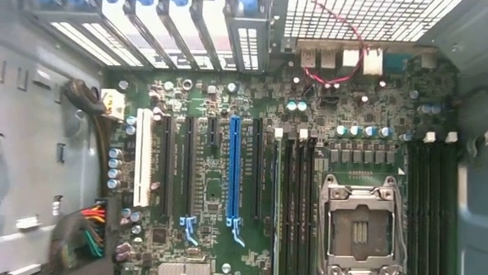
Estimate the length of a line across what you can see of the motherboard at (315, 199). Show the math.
True span ≈ 30.7 cm
Edge pixels: (123, 209), (453, 193)
Span in the image = √((453 - 123)² + (209 - 193)²) = 330 px
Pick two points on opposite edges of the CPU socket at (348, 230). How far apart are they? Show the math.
True span ≈ 7.7 cm
Edge pixels: (319, 230), (402, 232)
Span in the image = √((402 - 319)² + (232 - 230)²) = 83 px
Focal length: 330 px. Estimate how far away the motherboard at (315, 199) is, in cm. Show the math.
Depth = focal length · true span / span in the image = 330 · 30.7 / 330 = 30.7 cm
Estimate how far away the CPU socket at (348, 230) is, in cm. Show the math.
Depth = focal length · true span / span in the image = 330 · 7.7 / 83 = 30.6 cm
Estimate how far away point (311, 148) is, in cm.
30.8
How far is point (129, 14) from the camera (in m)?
0.207
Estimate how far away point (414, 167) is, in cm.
31.1
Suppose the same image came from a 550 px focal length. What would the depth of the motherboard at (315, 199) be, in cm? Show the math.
Depth = focal length · true span / span in the image = 550 · 30.7 / 330 = 51.2 cm
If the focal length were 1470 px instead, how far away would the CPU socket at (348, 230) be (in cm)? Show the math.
Depth = focal length · true span / span in the image = 1470 · 7.7 / 83 = 136.4 cm
